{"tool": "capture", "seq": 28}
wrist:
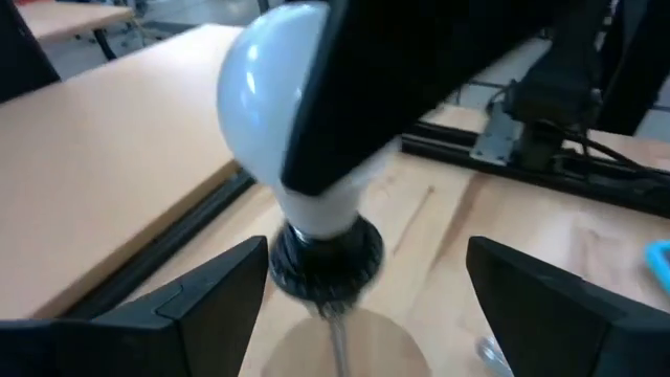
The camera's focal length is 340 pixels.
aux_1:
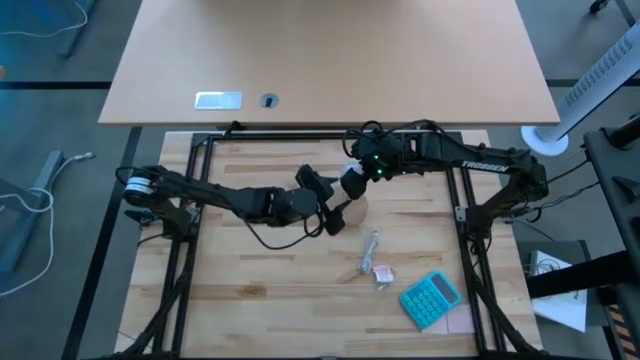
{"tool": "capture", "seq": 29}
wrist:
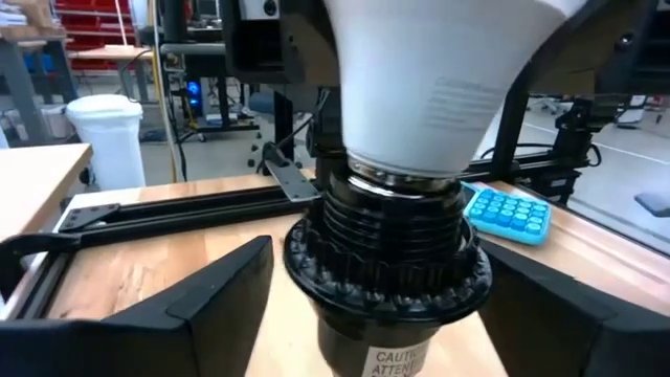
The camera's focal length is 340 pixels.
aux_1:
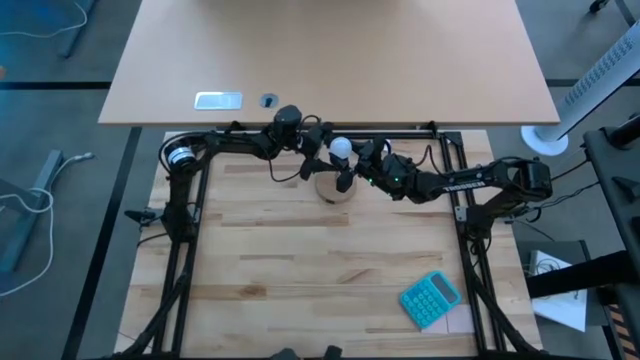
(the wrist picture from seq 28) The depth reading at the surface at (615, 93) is 654 millimeters.
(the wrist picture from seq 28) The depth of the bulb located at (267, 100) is 82 millimeters.
